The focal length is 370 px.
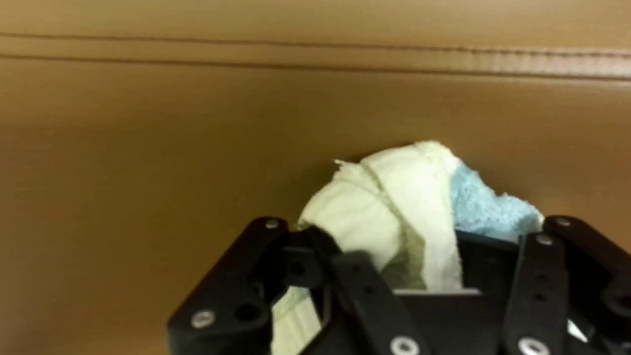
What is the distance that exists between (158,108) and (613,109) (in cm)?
16.2

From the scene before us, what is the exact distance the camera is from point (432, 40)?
121 mm

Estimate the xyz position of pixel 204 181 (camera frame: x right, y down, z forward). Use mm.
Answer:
(-46, 2, 151)

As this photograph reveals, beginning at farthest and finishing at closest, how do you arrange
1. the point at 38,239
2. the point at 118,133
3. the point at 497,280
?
1. the point at 38,239
2. the point at 118,133
3. the point at 497,280

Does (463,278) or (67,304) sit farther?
(67,304)

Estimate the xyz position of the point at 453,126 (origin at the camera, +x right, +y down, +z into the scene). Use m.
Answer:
(0.051, -0.019, 0.133)

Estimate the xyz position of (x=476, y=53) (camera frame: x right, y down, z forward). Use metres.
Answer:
(0.054, -0.041, 0.122)

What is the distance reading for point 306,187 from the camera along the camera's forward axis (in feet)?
0.491

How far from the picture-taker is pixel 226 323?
87 mm

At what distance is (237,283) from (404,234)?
0.057 metres

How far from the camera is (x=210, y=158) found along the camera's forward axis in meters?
0.145

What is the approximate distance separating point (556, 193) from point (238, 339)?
0.431 ft

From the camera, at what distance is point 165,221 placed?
163mm

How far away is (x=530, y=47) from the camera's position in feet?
0.394

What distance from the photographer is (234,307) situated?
92 mm

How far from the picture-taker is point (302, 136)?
0.139 metres

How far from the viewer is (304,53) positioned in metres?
0.125

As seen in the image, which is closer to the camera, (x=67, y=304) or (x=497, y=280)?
(x=497, y=280)

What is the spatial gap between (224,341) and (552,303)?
0.076 meters

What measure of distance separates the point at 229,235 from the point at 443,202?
93mm

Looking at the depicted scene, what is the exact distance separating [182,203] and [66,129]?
52 mm

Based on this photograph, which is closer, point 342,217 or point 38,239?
point 342,217

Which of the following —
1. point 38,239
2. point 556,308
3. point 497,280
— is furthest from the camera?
point 38,239
